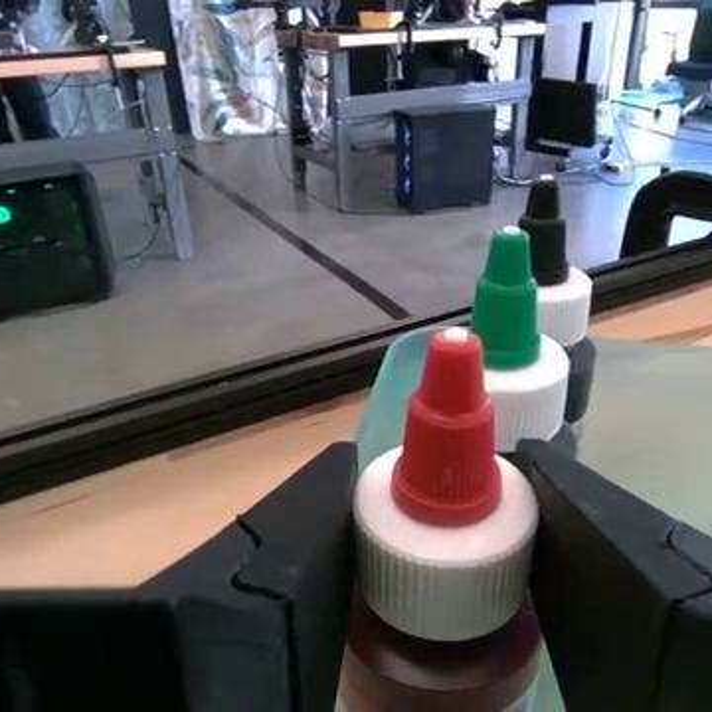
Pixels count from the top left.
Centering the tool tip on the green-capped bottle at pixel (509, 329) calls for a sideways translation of 14 millimeters right.
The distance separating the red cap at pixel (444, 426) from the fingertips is 33 millimeters.
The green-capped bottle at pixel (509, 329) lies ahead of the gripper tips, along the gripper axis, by 20 millimeters.
